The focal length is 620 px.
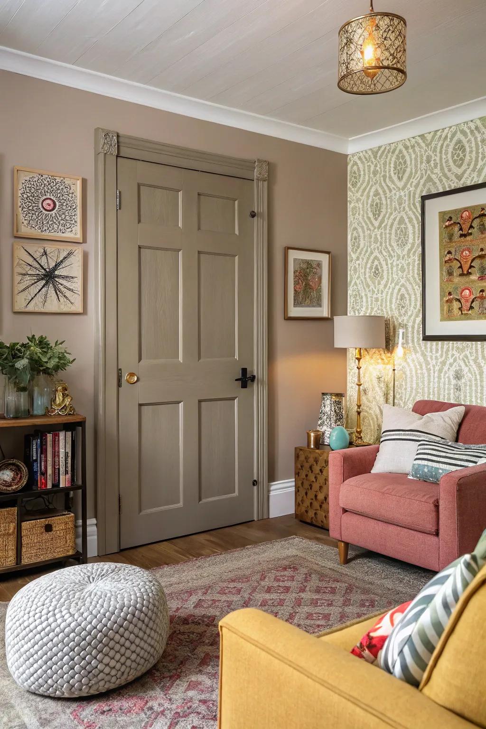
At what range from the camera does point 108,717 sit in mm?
1972

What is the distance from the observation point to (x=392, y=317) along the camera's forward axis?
4414mm

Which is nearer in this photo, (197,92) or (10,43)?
(10,43)

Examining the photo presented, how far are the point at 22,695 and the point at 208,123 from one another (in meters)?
3.26

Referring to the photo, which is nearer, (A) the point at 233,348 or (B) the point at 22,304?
(B) the point at 22,304

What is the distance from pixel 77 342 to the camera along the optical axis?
3.45m

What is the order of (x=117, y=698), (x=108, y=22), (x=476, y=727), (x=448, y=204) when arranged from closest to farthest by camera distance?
1. (x=476, y=727)
2. (x=117, y=698)
3. (x=108, y=22)
4. (x=448, y=204)

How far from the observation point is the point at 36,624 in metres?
2.04

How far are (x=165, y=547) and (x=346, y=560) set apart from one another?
1055 millimetres

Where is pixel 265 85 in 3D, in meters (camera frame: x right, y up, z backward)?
(0.13, 1.60, -3.56)

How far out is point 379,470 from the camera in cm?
339

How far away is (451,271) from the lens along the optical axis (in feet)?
13.2

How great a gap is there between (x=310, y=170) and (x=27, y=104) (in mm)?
2017

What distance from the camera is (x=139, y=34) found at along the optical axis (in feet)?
9.73

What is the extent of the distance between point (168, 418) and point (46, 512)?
35.7 inches

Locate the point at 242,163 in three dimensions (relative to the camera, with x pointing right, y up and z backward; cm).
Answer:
(0, 132, -407)

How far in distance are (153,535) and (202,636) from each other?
1286 mm

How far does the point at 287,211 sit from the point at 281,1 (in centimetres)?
178

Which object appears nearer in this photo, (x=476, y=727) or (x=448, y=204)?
(x=476, y=727)

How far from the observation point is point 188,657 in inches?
91.9

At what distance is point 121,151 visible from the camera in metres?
3.54

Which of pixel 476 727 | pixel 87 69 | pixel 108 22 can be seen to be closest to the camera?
pixel 476 727

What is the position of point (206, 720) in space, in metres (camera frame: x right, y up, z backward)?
(-0.11, -1.12, -1.95)
